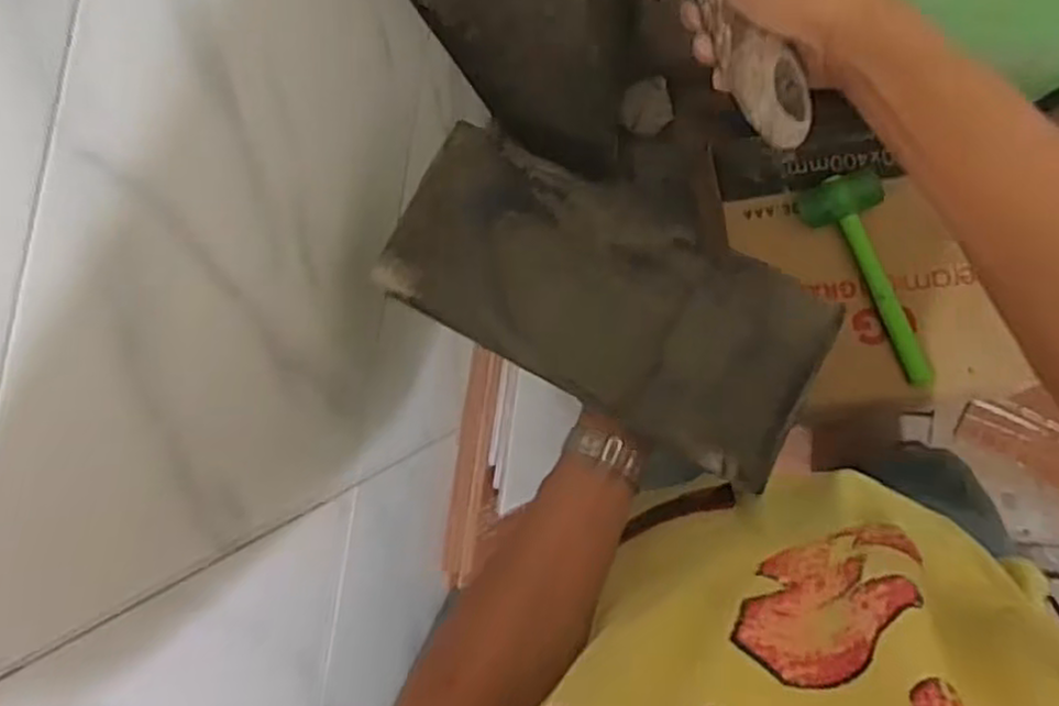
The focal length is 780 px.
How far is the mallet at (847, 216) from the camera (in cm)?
115.8
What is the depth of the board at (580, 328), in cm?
53.9
